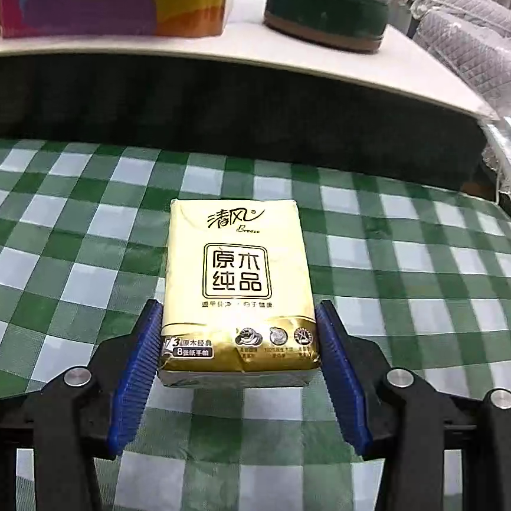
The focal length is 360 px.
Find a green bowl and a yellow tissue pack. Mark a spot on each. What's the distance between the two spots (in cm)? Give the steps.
Green bowl: at (344, 19), depth ≈ 32.0 cm
Yellow tissue pack: at (239, 317), depth ≈ 11.2 cm
Gap across the image ≈ 25.5 cm
Depth gap = 32.0 - 11.2 = 20.8 cm
Distance = √(gap across the image² + depth gap²) = √(25.5² + 20.8²) = 32.9 cm
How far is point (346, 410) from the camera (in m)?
0.077
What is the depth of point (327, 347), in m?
0.101
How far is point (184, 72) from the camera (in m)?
0.285
